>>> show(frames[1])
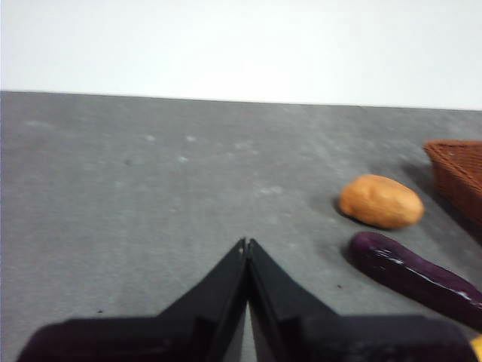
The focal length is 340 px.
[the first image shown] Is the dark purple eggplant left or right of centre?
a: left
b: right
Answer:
b
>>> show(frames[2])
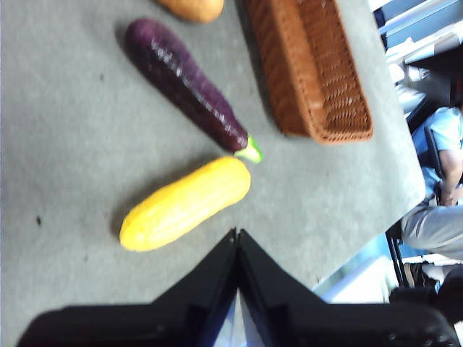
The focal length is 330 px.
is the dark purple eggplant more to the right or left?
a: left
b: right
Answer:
a
